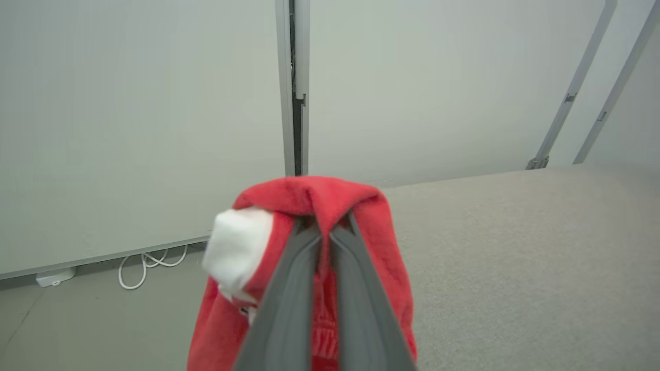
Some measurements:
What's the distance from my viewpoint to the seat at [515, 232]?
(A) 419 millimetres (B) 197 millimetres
A
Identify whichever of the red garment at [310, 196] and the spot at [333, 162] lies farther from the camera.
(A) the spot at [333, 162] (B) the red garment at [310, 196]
A
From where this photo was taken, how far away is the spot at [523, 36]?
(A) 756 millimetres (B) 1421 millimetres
A
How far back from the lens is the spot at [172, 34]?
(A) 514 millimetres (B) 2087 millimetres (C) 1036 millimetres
A
